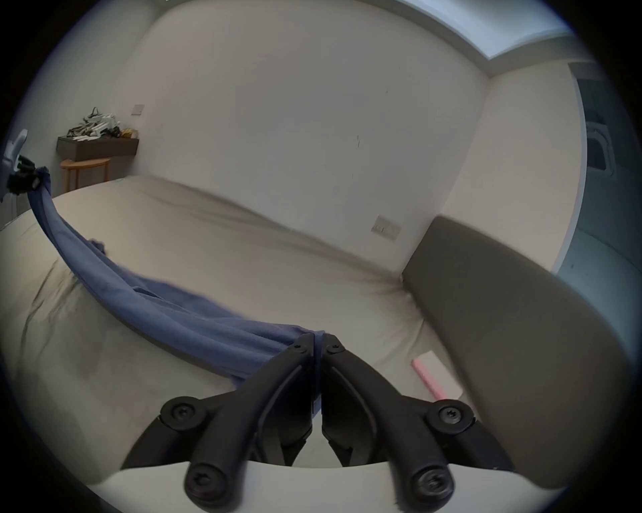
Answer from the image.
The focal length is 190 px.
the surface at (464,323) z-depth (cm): 57.8
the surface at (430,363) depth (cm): 53.0
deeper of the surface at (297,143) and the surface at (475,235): surface at (297,143)
